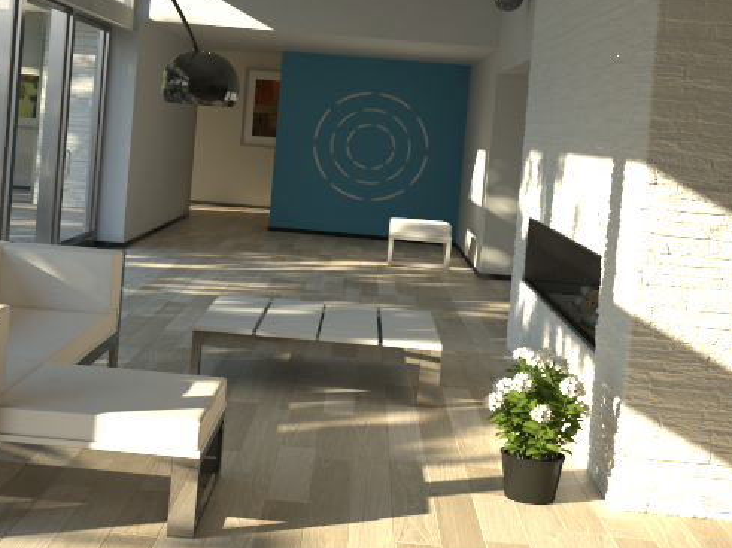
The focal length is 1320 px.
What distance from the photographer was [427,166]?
16.0 metres

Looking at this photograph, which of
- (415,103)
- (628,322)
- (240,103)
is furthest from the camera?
(240,103)

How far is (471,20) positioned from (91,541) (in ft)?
29.8

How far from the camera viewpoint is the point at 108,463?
165 inches

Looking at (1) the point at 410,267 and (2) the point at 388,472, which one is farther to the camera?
(1) the point at 410,267

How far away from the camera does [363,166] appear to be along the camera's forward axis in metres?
16.0

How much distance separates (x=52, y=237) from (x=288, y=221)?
225 inches

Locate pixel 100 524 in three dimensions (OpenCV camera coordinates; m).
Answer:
(-0.85, 0.80, 4.28)

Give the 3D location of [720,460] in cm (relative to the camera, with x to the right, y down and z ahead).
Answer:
(130, 68, 497)

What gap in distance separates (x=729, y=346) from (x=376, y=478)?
1.41 meters

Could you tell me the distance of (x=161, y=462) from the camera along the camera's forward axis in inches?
165

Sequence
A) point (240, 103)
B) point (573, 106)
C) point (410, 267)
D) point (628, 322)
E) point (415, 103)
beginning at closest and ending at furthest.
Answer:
point (628, 322)
point (573, 106)
point (410, 267)
point (415, 103)
point (240, 103)

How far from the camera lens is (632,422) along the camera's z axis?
4953 millimetres

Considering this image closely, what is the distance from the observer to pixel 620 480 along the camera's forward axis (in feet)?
16.3

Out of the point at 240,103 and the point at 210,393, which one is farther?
the point at 240,103

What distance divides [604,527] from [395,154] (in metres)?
11.5

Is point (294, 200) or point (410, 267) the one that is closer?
point (410, 267)

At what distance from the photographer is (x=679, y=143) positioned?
4.84 meters

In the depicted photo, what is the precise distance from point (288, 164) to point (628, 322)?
1132cm

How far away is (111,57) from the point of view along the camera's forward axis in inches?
489

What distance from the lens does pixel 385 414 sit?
6.29m

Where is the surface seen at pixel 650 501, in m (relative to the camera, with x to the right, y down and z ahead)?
(1.05, 0.83, 4.99)

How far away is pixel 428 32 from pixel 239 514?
8536 millimetres
